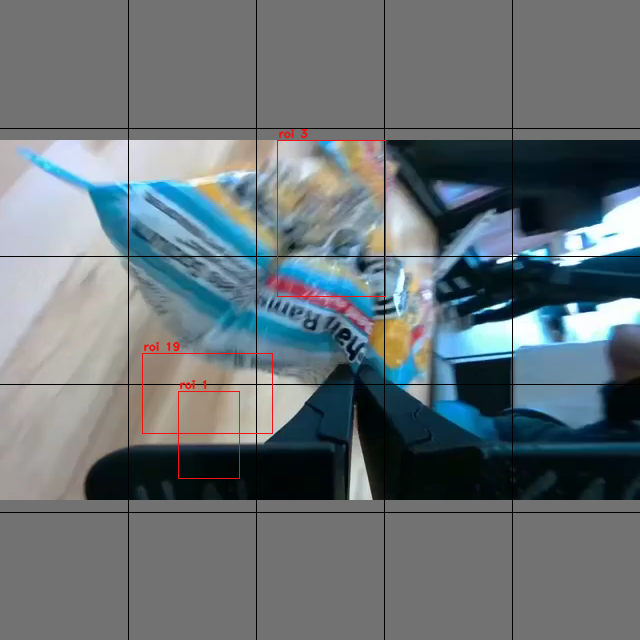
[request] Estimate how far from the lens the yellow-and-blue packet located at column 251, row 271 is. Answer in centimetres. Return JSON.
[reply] {"estimate_cm": 11.1}
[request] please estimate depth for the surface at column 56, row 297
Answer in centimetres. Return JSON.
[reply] {"estimate_cm": 19.2}
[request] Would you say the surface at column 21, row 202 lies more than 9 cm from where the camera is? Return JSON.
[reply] {"estimate": true}
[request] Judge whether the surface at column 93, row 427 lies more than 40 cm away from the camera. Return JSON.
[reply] {"estimate": false}
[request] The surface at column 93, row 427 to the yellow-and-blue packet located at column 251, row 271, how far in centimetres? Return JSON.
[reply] {"estimate_cm": 16.2}
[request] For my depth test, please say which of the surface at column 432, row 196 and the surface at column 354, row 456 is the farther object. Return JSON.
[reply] {"estimate": "surface at column 432, row 196"}
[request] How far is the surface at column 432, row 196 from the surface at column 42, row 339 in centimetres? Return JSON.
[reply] {"estimate_cm": 63.9}
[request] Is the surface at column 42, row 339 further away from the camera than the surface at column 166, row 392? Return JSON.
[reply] {"estimate": false}
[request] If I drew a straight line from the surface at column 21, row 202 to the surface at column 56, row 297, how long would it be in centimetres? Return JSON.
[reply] {"estimate_cm": 5.8}
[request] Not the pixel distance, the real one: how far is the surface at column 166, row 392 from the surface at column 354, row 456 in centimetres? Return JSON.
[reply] {"estimate_cm": 22.8}
